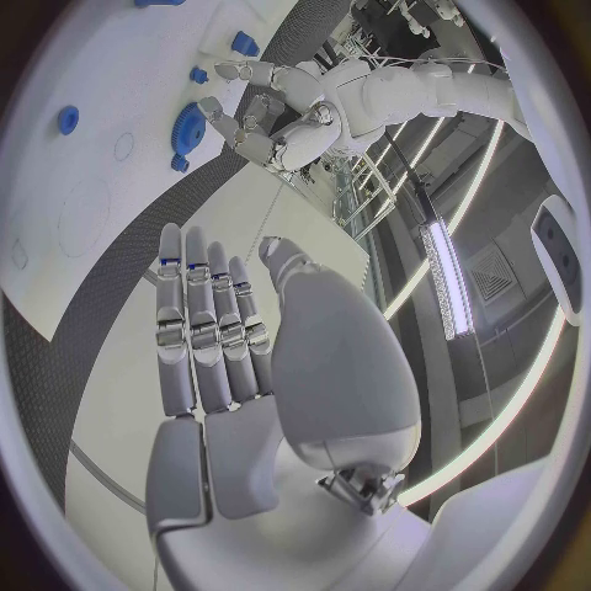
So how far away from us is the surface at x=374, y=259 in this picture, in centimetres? roughly 206.6 centimetres
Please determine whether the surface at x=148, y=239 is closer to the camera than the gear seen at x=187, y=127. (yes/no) no
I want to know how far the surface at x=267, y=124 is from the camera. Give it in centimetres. roughly 43.1 centimetres
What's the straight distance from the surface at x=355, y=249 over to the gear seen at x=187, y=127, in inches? roughly 48.5 inches
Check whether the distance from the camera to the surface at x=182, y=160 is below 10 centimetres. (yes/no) no
